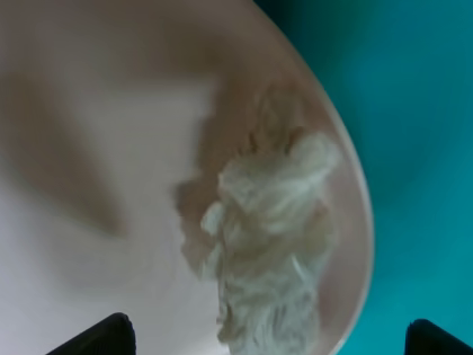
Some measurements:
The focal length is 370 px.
Tool tip moves 1.2 inches along its heading. Still short of the plate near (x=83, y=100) afterwards? True or false? false
does the tool need to go right to center on the plate
True or false? false
